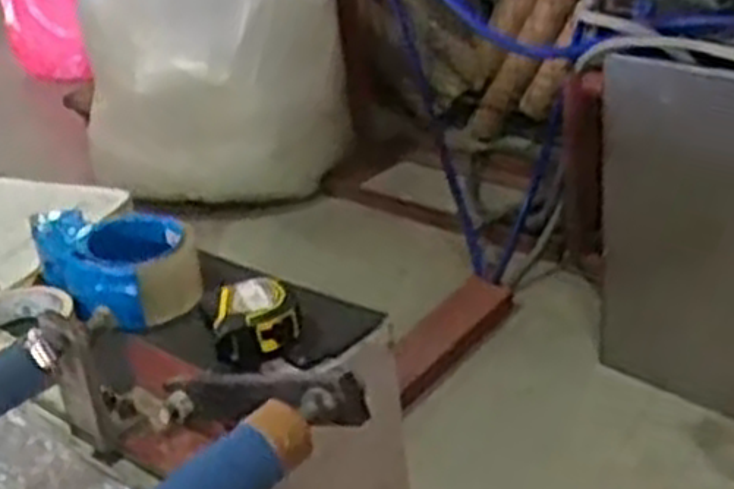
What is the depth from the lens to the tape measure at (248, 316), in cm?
81.9
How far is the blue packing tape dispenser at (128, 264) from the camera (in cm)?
89.6
